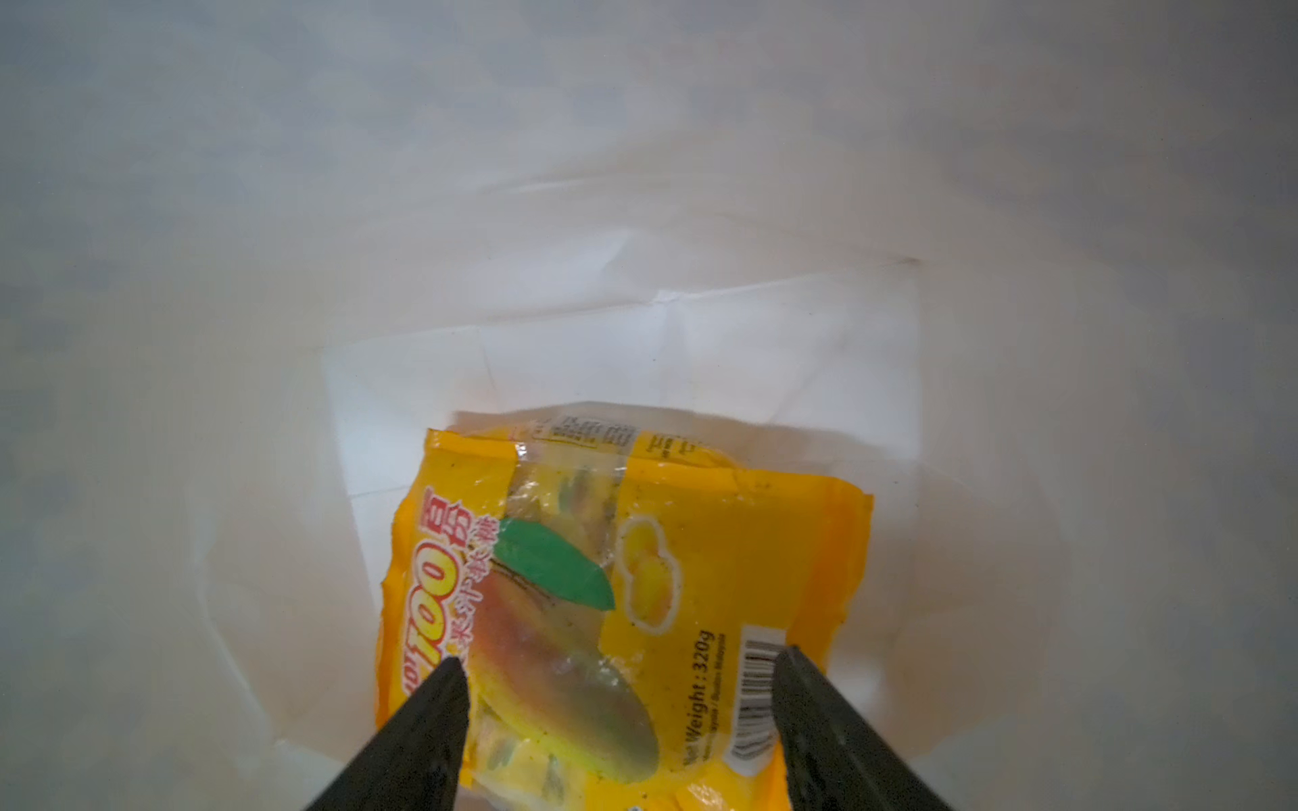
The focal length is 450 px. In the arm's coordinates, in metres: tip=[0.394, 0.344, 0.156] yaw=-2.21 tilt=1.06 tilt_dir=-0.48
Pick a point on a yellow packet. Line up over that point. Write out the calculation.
Yellow packet: at (619, 570)
Spot straight below the gripper: (666, 681)
Error right in the image ≈ -0.011 m
Error up in the image ≈ 0.027 m
Image right, in the arm's axes = (cos(yaw), sin(yaw)) = (cos(-2.21), sin(-2.21)) = (-0.597, -0.803)
Image up, in the arm's axes = (-sin(yaw), cos(yaw)) = (0.803, -0.597)
Move = error right × image right + error up × image up = -0.011 × (-0.597, -0.803) + 0.027 × (0.803, -0.597) = (0.028, -0.007) m
Target = tip + move = (0.394, 0.344) + (0.028, -0.007) = (0.422, 0.337) m
Length of the move = √(0.028² + (-0.007)²) = 0.029 m
Lined up before moving (within 0.02 m)? 0.029 ≥ 0.02, so no
